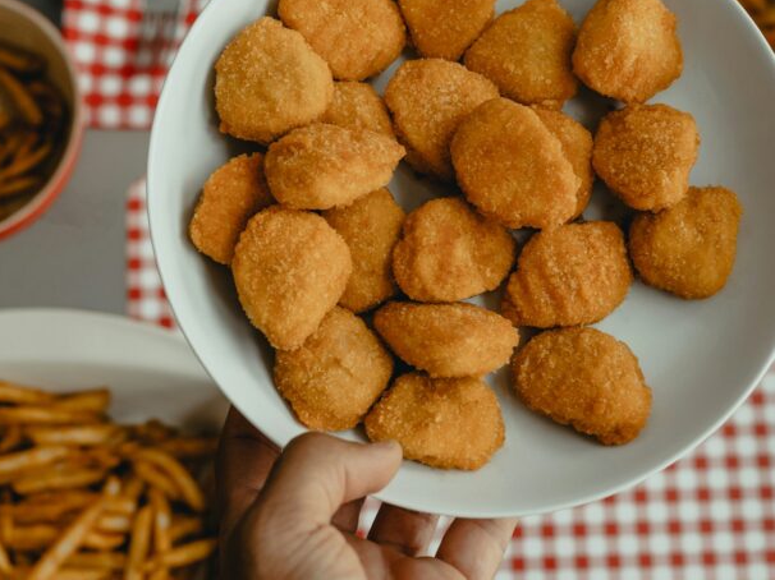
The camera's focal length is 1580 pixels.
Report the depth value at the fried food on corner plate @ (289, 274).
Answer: 0.57 m
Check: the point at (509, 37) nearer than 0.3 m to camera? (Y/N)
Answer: N
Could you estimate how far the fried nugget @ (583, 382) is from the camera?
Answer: 0.58 m
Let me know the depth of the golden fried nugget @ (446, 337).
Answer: 0.57 m
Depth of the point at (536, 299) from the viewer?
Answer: 0.59 m
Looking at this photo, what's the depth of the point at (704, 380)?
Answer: 0.59 m
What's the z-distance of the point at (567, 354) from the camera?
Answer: 0.59 m
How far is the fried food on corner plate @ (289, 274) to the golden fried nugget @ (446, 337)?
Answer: 0.06 m
